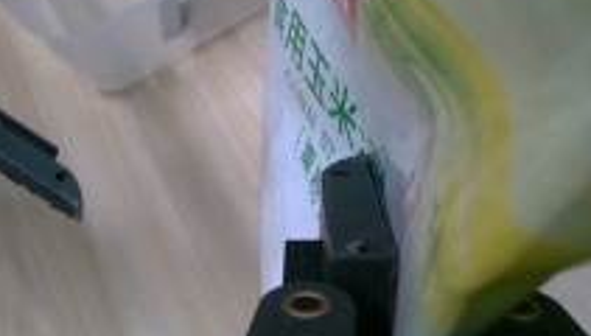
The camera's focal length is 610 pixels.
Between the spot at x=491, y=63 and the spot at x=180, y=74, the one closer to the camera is the spot at x=491, y=63.
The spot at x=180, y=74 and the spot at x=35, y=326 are 5.5 inches apart.
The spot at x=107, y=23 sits 10.8 inches from the camera.
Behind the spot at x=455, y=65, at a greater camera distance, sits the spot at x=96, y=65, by 8.6 inches.
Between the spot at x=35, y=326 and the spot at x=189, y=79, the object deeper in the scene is the spot at x=189, y=79.
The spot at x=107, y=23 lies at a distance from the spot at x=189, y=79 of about 2.2 inches.
